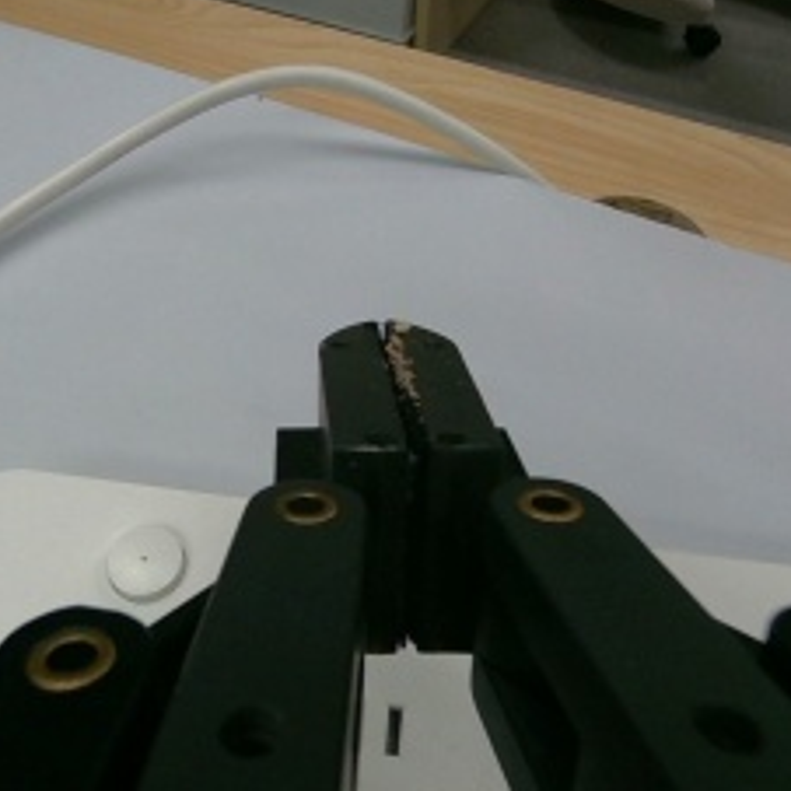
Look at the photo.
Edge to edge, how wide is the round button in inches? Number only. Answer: 0.6
